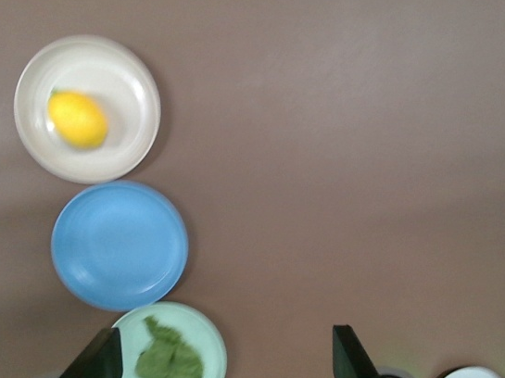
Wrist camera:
Q: What's the distance to the mint plate near (204, 338) from the camera position, in millimetres?
A: Close to 573 mm.
Q: what is distance of the cream plate near (123, 81) to the camera
Answer in millimetres.
A: Maybe 507 mm.
Q: distance between the lemon near (78, 120) and the mint plate near (204, 338), in millimetres?
A: It comes to 377 mm.
Q: What's the z-distance of the lettuce from the camera, in millimetres?
A: I'd say 574 mm.
Q: Would the cream plate near (123, 81) go between two walls 500 mm apart? (Y/N)
A: Y
Q: the lemon how wide
Answer in millimetres.
A: My estimate is 74 mm.
